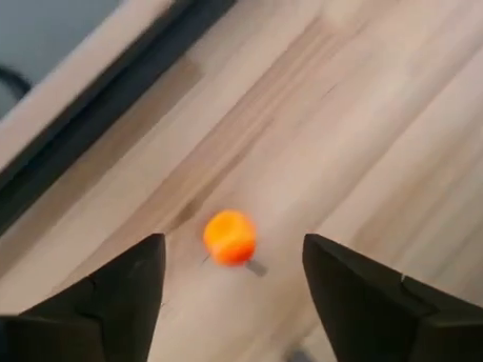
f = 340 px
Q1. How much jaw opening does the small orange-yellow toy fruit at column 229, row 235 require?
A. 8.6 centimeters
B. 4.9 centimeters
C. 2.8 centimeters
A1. C

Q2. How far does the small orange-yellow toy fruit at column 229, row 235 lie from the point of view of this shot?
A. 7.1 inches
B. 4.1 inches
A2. A

